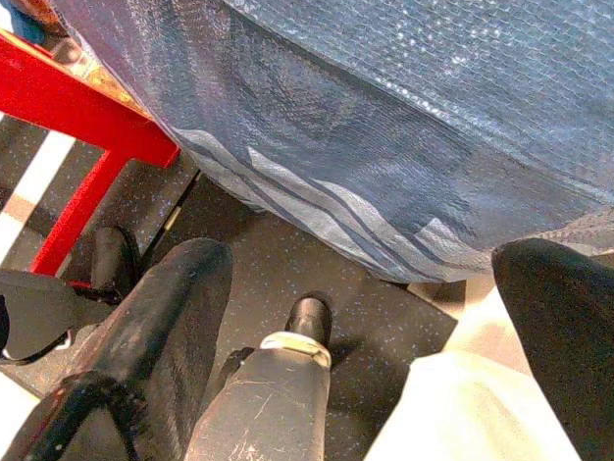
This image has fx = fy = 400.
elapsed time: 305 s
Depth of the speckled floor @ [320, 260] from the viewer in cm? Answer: approx. 63.6 cm
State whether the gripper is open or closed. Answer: Open
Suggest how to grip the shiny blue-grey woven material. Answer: Pinch a loose fold firmly
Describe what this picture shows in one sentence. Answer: A wrist or gripper camera looks down past dark gripper parts at a large shiny blue-grey woven bag or sheet with pale stripes, above a dark speckled floor with a red frame at the left.
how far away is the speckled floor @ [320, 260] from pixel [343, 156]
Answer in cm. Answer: approx. 43.5 cm
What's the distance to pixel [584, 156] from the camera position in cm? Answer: approx. 12.9 cm
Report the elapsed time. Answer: 305 s
